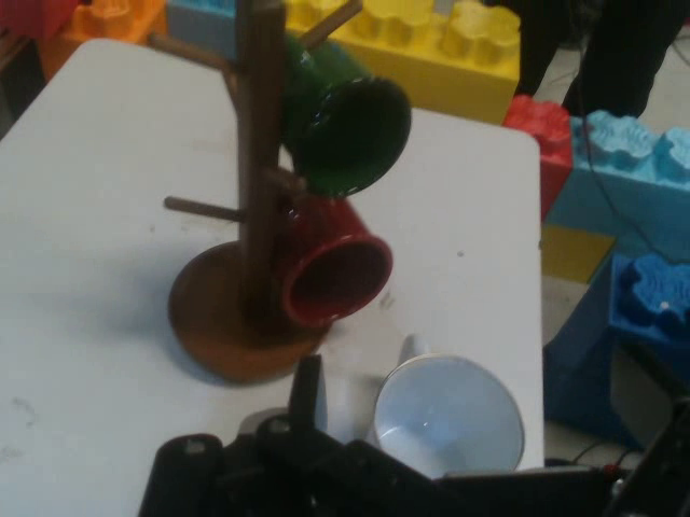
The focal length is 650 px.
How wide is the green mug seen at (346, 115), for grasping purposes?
Approx. 8.8cm

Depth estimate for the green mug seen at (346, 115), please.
Approx. 44.4cm

